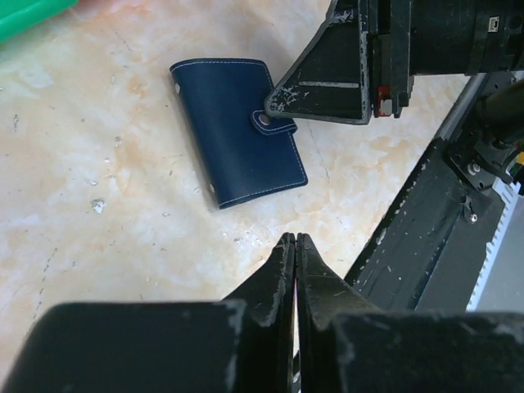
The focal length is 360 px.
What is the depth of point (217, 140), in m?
0.24
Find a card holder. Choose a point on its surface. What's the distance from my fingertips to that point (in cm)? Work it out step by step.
Where the fingertips would meet: at (295, 242), depth ≈ 14.9 cm
Card holder: at (245, 141), depth ≈ 25.0 cm
Forward = object depth − fingertip depth = 25.0 − 14.9 = 10.1 cm
Right of the fingertips ≈ -3.6 cm
Down from the fingertips ≈ -5.8 cm
Straight-line distance = √(forward² + right² + down²) = √(10.1² + (-3.6)² + (-5.8)²) = 12.2 cm
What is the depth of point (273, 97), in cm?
24.5
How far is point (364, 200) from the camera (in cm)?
31.1
